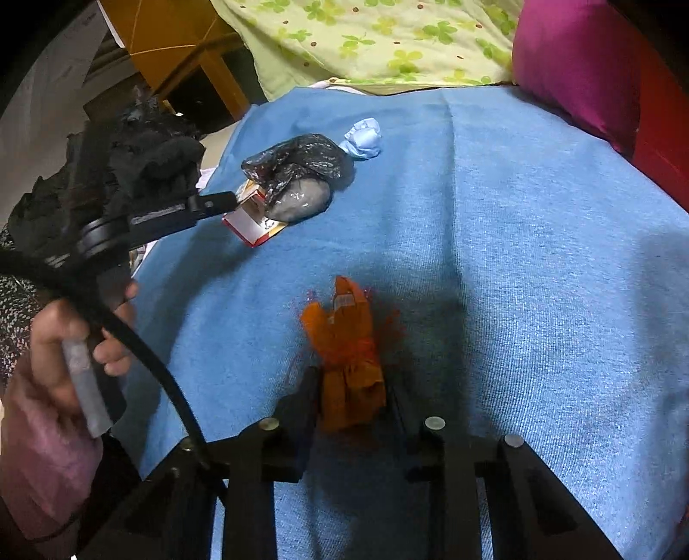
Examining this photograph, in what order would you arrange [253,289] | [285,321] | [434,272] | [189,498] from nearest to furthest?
[189,498] < [434,272] < [285,321] < [253,289]

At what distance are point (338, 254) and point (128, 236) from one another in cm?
14.0

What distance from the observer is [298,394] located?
0.092 m

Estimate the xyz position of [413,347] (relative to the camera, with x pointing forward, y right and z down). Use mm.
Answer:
(124, 31, 21)

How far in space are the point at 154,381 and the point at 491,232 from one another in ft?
0.986

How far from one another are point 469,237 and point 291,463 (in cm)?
14.7

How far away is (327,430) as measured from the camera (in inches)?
4.12

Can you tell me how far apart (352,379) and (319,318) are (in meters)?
0.035

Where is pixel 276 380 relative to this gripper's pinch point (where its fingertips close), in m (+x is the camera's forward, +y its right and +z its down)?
(0.015, -0.042, 0.007)

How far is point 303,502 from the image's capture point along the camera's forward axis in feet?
0.324

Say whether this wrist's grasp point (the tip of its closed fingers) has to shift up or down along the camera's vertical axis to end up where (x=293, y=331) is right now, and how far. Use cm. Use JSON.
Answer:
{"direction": "up", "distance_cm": 2.0}

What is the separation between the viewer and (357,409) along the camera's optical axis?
100mm

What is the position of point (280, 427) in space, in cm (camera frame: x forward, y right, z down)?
(7.2, -2.0, 3.7)

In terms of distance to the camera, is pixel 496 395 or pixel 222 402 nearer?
pixel 496 395

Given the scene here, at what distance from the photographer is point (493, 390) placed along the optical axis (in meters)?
0.096

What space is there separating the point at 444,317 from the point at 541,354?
52 mm

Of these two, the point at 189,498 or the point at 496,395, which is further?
the point at 496,395

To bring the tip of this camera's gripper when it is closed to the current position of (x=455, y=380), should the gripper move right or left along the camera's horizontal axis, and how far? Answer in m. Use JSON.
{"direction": "right", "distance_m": 0.046}

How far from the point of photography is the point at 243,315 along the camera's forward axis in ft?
0.622

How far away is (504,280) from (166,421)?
25.4cm

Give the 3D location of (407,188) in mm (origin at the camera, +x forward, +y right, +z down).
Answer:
(196, 48, -94)

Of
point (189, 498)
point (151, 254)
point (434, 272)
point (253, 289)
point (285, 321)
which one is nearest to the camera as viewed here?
point (189, 498)

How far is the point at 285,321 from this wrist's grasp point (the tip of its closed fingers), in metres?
0.062

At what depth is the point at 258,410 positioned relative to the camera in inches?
5.40

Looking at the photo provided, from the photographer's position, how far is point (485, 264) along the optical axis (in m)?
0.131

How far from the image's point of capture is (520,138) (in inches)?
7.49

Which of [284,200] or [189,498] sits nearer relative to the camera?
[189,498]
